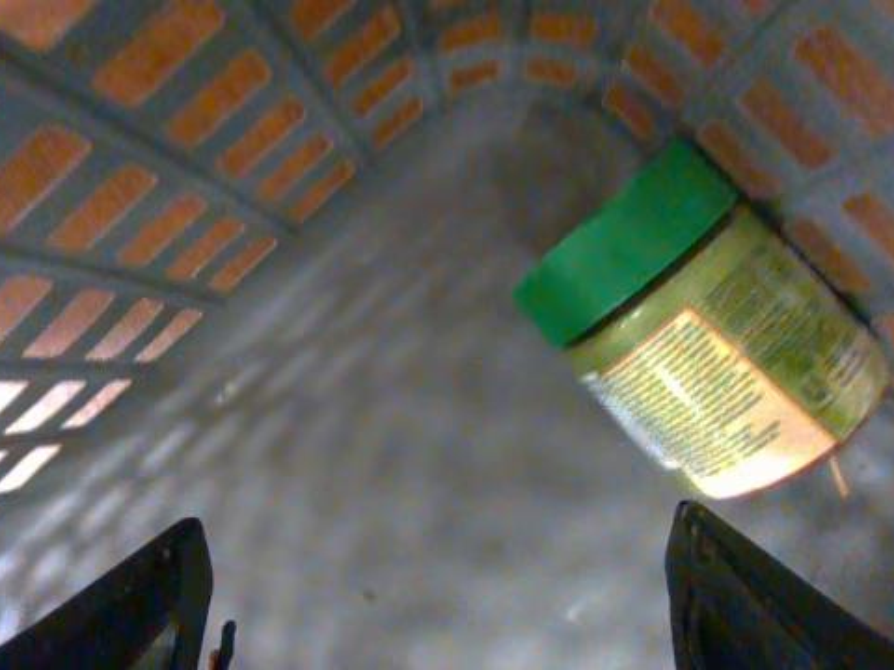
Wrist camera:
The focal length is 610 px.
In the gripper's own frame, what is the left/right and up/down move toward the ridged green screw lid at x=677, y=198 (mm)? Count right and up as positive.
[63, 37]
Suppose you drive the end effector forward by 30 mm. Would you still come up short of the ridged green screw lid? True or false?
True
